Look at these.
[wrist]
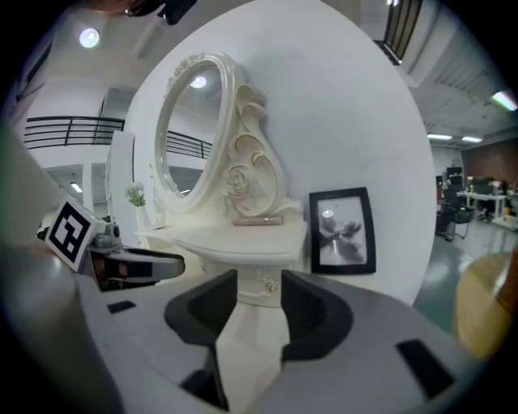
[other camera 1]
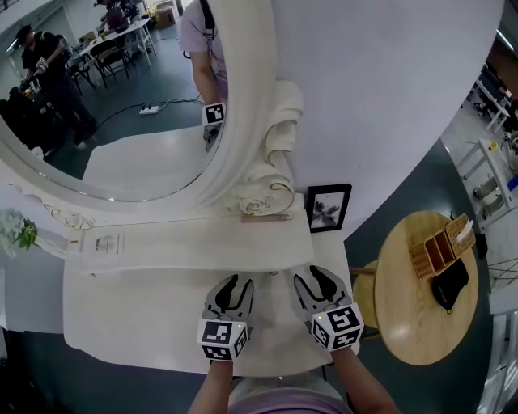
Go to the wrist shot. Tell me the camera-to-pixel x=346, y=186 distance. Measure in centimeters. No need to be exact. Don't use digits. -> twenty centimetres
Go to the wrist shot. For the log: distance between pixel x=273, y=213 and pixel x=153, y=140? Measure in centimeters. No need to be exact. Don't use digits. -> seventy centimetres
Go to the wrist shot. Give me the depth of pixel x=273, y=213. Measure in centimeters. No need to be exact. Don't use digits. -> twenty-three centimetres
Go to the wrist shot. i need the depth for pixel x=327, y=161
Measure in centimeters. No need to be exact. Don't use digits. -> twenty-one centimetres
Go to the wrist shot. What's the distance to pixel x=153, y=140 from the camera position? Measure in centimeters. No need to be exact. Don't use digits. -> forty-five centimetres
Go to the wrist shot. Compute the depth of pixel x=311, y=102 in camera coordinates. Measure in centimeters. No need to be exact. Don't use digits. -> twenty-one centimetres
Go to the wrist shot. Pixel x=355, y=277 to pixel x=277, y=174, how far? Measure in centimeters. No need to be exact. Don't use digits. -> twenty-three centimetres
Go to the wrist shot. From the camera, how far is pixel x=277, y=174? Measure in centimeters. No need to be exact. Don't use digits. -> twenty-two centimetres
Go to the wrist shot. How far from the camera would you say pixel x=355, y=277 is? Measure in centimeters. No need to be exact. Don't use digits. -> sixteen centimetres
